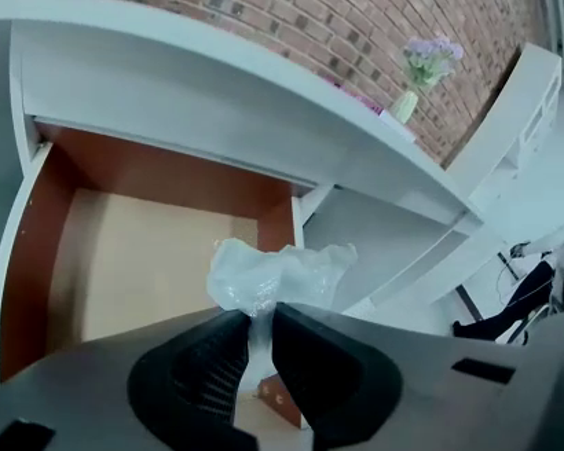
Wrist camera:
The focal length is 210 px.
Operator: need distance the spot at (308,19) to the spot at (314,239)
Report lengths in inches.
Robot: 35 inches
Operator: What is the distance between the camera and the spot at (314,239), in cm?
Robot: 100 centimeters
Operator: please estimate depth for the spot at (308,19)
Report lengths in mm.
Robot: 491 millimeters
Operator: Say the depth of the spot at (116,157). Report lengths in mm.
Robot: 162 millimeters
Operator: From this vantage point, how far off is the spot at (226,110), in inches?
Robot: 6 inches
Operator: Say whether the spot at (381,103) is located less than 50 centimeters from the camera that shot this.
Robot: No
